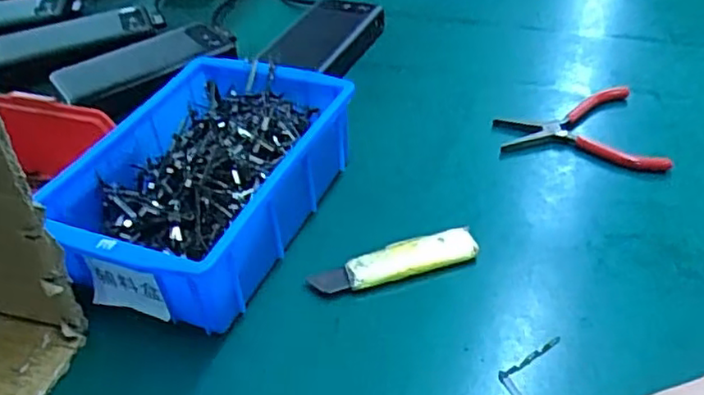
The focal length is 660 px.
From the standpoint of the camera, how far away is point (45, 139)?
1.627 feet

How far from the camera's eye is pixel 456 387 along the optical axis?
34.8 cm

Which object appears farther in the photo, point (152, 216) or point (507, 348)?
point (152, 216)

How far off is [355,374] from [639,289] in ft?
0.58

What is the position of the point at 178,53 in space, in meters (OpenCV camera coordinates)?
(-0.162, -0.135, 0.619)

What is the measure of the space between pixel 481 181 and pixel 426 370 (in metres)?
0.17

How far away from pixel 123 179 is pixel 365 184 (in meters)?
0.17

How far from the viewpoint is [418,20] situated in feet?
2.25

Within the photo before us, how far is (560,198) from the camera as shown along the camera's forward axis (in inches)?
18.06

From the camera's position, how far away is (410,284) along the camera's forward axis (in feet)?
1.33

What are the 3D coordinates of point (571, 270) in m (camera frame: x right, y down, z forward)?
(0.135, 0.045, 0.406)

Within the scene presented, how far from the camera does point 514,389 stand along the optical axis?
1.132 ft

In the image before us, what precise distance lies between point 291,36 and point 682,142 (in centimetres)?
37.2

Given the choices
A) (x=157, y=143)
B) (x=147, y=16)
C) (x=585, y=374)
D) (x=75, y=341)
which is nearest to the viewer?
(x=585, y=374)

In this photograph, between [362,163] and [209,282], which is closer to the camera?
[209,282]

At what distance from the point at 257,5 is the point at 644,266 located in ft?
1.76

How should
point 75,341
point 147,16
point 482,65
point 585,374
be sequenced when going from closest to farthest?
1. point 585,374
2. point 75,341
3. point 482,65
4. point 147,16

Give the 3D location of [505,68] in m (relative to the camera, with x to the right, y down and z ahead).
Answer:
(0.141, -0.118, 0.605)

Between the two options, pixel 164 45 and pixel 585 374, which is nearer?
pixel 585 374

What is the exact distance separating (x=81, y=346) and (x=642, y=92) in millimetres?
462

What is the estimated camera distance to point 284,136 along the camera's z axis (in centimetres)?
45.6

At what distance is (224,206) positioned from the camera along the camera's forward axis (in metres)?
0.41

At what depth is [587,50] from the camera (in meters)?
0.62
